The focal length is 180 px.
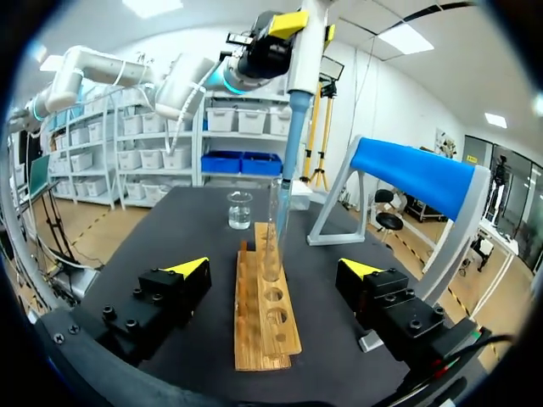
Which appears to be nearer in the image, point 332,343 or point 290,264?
point 332,343

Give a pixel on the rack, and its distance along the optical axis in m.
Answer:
(267, 326), 0.142 m

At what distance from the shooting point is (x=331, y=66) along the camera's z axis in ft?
4.350

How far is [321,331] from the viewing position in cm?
20.5

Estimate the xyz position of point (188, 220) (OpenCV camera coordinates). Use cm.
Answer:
(-24.5, 6.5, 46.4)

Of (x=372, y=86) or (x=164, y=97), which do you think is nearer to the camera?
(x=164, y=97)

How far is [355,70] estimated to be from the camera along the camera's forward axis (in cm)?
200.8

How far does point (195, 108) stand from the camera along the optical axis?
1.038 feet

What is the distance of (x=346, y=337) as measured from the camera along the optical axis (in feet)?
0.624

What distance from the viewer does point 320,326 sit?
0.216 meters

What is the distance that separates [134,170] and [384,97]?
3.791m

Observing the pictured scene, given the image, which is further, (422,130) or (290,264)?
(422,130)

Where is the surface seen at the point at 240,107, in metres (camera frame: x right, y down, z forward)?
(-0.431, -1.129, 1.997)

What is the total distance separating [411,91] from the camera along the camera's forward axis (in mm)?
2187

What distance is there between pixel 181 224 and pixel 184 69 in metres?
0.384

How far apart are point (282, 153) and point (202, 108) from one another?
121.1 centimetres

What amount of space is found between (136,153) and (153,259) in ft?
6.718

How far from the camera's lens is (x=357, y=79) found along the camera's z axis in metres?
2.063
